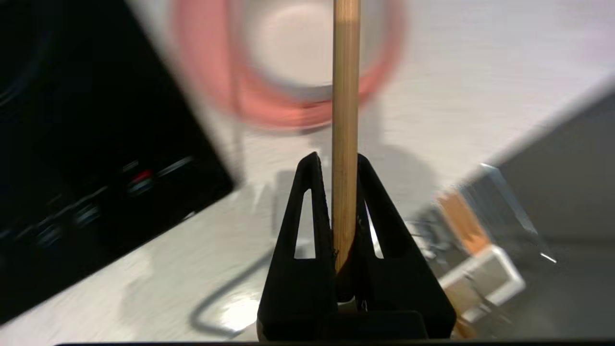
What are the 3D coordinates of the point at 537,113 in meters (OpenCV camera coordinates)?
(0.220, -0.062, 0.295)

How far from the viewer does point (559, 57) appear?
1.007 feet

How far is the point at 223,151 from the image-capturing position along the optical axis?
0.276 m

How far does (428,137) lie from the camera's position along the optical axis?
0.286 m

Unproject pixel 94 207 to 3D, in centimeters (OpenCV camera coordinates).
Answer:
(-17.7, 2.5, 25.6)

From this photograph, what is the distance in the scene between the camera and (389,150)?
28.3cm

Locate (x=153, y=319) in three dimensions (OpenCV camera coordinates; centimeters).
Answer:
(-12.4, 11.4, 24.9)

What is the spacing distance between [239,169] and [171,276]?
0.104 metres

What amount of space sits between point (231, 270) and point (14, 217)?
180 mm

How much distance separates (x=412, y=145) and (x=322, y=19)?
140 millimetres

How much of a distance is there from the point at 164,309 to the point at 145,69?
0.678ft

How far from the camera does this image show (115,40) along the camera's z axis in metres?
0.275

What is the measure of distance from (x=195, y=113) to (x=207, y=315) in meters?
0.171

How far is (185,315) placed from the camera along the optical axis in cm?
25.0

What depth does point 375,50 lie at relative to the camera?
0.946 feet

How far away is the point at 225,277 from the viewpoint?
10.13 inches

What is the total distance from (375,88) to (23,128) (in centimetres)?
30.9

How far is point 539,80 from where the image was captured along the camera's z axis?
0.990ft
